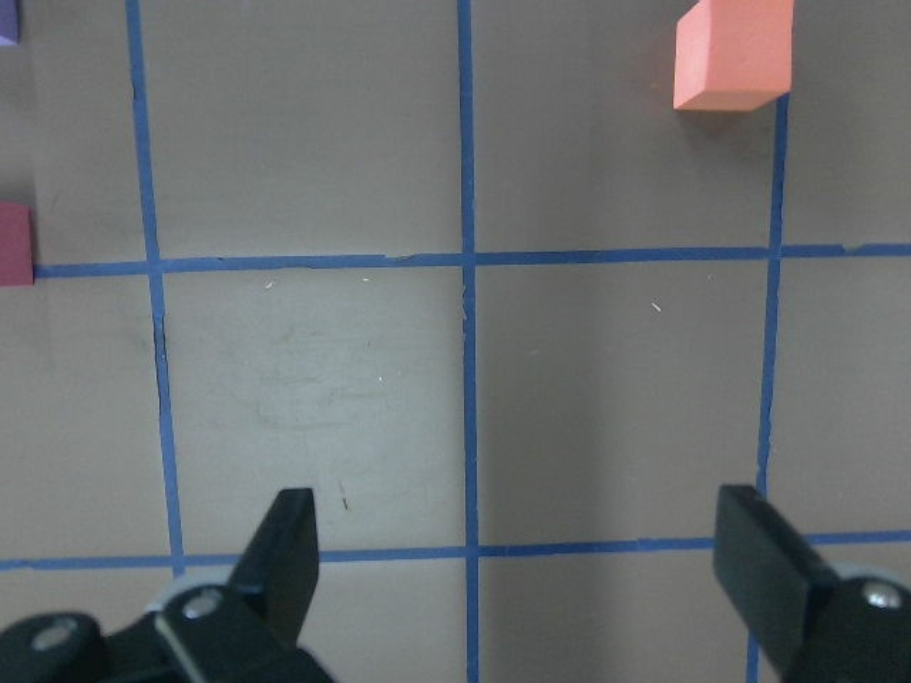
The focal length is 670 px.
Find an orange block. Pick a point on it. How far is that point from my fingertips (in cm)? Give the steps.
Where the fingertips would meet: at (514, 501), depth ≈ 15.9 cm
Orange block: at (732, 41), depth ≈ 44.0 cm
Forward = object depth - fingertip depth = 44.0 - 15.9 = 28.1 cm
Right of the fingertips ≈ 16.4 cm
Down from the fingertips ≈ -23.6 cm
Distance = sqrt(forward^2 + right^2 + down^2) = sqrt(28.1^2 + 16.4^2 + (-23.6)^2) = 40.2 cm
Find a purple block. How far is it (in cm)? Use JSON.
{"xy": [10, 34], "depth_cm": 47.7}
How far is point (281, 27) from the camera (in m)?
0.488
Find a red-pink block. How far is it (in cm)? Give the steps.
Pixel: (17, 273)
Edge pixels: (17, 205), (17, 285)
Apparent size = 285 - 205 = 80 px
Real size ≈ 5.9 cm
Distance from the camera = focal length * real size / apparent size = 670 * 5.9 / 80 = 49.4 cm
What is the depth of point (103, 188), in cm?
50.1
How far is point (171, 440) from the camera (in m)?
0.533
